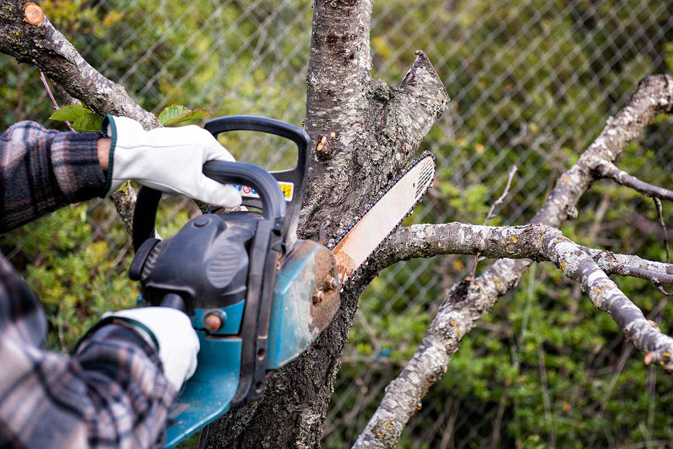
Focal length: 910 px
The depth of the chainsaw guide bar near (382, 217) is 1253 mm.
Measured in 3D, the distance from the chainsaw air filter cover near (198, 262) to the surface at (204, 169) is 144 mm.
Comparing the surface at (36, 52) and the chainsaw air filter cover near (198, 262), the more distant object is the surface at (36, 52).
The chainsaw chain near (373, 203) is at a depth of 1220 mm.
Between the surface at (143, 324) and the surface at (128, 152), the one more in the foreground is the surface at (143, 324).
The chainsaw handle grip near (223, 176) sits 1101 mm from the camera.
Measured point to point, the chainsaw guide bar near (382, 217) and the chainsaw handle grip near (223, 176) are 255 mm apart.
